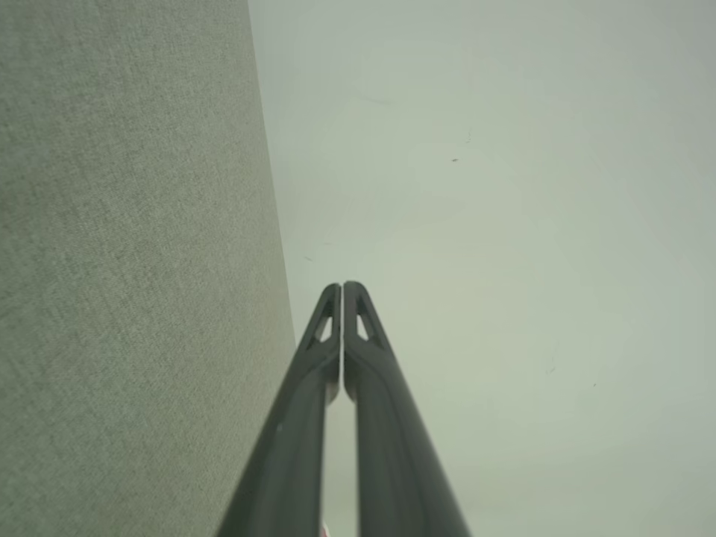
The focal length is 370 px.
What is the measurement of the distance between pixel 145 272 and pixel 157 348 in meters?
0.049

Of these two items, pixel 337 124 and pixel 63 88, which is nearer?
pixel 63 88

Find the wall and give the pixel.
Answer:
[530, 224]

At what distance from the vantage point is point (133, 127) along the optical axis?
8.03 inches

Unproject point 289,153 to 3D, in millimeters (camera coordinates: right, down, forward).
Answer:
(-101, -169, 530)

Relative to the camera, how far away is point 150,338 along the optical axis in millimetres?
210

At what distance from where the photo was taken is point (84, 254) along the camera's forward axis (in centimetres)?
16.5

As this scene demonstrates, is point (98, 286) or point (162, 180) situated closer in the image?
point (98, 286)

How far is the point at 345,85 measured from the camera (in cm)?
51.3

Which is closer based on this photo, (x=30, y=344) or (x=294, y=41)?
(x=30, y=344)

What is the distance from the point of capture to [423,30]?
0.488 m

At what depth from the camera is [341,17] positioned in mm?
500

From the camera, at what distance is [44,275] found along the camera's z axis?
144 mm

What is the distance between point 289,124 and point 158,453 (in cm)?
45.7

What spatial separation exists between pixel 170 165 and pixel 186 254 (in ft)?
0.208

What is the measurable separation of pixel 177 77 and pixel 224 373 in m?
0.242

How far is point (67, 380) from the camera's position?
15.2 cm

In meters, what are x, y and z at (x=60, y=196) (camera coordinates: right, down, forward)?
(-0.134, -0.033, 0.152)
